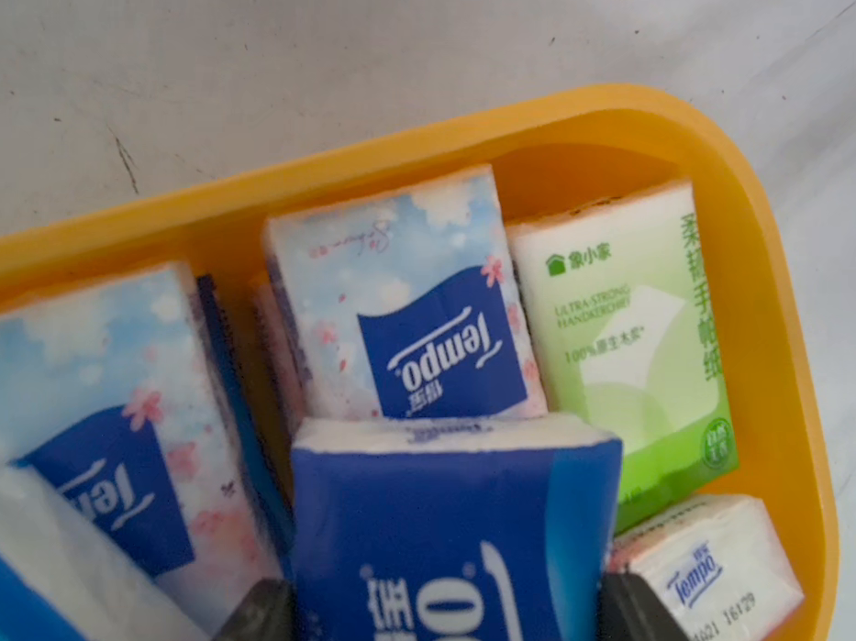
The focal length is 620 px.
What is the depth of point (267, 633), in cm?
7.8
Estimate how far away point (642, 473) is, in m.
0.143
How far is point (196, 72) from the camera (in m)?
0.158
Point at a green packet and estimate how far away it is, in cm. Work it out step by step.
Position in the image: (612, 273)
Edge pixels: (597, 204), (668, 505)
Size in pixels = √((668 − 597)² + (505 − 204)²) = 309 px
Actual size ≈ 6.9 cm
Depth = focal length × actual size ÷ size in pixels = 620 × 6.9 ÷ 309 = 13.8 cm
